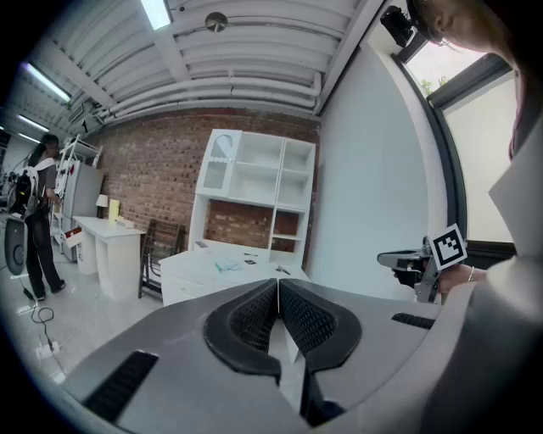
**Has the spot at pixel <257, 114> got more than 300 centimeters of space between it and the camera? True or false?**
false

